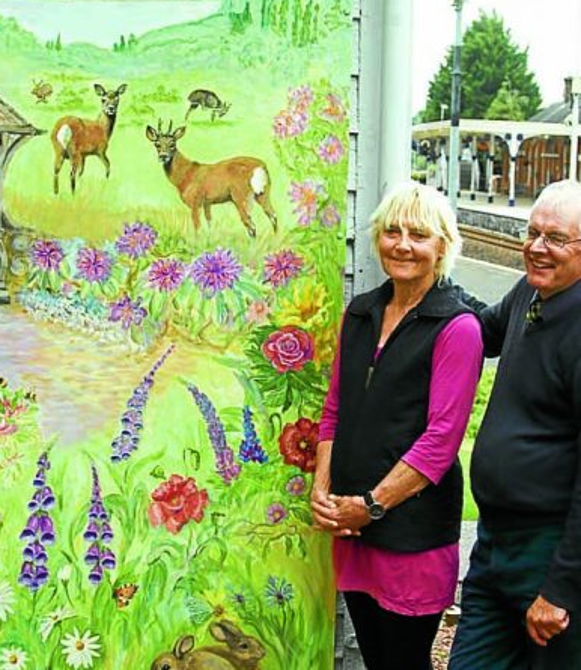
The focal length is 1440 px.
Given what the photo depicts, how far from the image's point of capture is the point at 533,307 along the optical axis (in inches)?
158

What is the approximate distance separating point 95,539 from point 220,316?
2.67 feet

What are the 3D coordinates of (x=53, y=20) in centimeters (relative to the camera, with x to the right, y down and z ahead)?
(-72, -95, 438)

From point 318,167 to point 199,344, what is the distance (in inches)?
27.0

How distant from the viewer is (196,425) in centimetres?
463

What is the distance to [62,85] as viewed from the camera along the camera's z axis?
440 centimetres

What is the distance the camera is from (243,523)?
4695 mm

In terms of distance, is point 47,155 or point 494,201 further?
point 494,201

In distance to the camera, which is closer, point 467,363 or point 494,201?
point 467,363

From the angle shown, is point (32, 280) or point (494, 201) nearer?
point (32, 280)

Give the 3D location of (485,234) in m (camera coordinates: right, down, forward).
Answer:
(4.29, -2.22, 31.66)

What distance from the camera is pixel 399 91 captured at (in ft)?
15.1

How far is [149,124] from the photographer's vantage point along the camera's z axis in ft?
14.7

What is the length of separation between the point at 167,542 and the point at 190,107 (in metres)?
1.39

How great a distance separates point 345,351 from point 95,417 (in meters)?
0.83

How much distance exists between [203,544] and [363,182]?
4.23 feet

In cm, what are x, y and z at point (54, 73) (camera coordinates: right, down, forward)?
(-72, -79, 439)

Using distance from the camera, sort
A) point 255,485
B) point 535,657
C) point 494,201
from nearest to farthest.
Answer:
point 535,657
point 255,485
point 494,201

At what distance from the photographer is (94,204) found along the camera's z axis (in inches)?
176

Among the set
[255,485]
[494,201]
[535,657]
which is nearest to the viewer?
[535,657]

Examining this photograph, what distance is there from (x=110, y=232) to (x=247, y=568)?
119 centimetres

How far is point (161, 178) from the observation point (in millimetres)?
4515

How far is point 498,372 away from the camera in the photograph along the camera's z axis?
4.09 m
